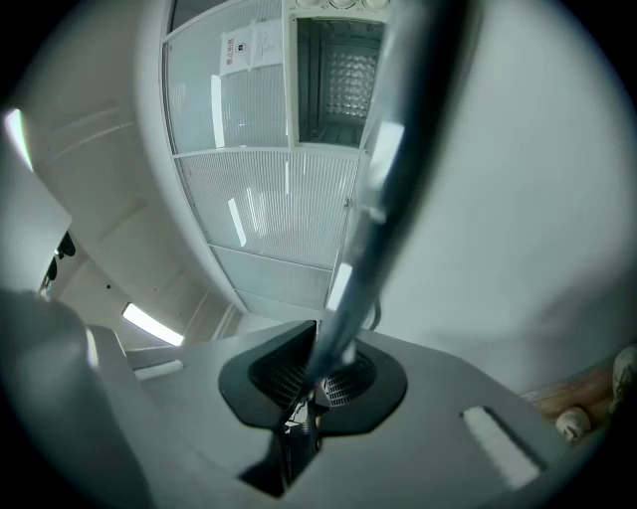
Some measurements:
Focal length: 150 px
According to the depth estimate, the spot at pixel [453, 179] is 0.11 m from the camera.
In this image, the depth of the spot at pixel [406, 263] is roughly 0.18 m.
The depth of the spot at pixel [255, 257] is 1.65 m.
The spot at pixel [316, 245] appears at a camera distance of 1.34 m.
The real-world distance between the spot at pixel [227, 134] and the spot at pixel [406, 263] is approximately 1.25 m.
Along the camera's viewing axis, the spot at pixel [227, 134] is 0.78 m out.
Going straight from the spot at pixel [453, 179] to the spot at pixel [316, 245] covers 1.25 m.
